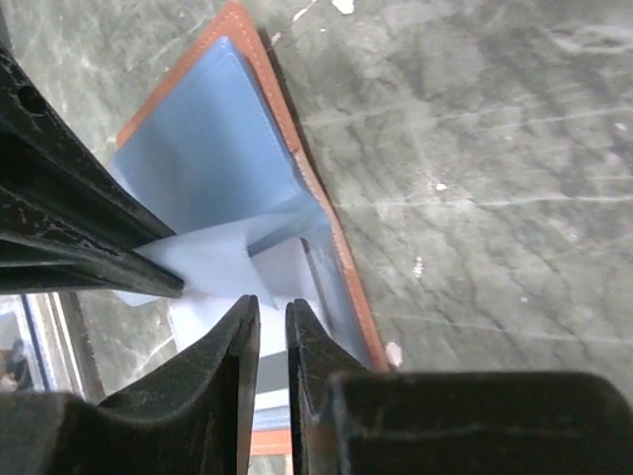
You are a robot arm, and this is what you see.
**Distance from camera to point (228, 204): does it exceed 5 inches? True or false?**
true

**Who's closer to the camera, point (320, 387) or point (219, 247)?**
point (320, 387)

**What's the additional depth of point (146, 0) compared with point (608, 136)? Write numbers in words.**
five inches

